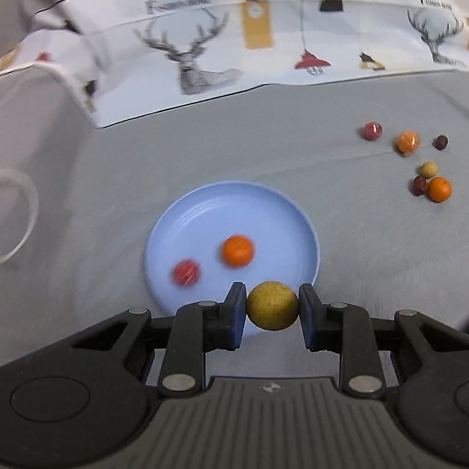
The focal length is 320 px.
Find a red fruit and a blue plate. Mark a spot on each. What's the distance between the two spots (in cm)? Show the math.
Red fruit: at (186, 272), depth ≈ 33.4 cm
Blue plate: at (207, 202), depth ≈ 40.0 cm
Offset in the image plane ≈ 7.9 cm
Depth offset = 40.0 - 33.4 = 6.6 cm
Straight-line distance = √(offset in the image plane² + depth offset²) = √(7.9² + 6.6²) = 10.3 cm
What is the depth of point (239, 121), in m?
0.509
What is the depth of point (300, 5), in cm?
55.8
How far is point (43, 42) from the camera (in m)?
0.395
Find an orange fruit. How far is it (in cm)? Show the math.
Pixel: (236, 251)
Opposite edges: (220, 251), (254, 251)
Size in the image = 254 - 220 = 34 px
Actual size ≈ 3.9 cm
Depth = focal length · actual size / size in the image = 320 · 3.9 / 34 = 36.7 cm
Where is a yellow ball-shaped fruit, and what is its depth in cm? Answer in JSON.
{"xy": [273, 306], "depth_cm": 12.7}
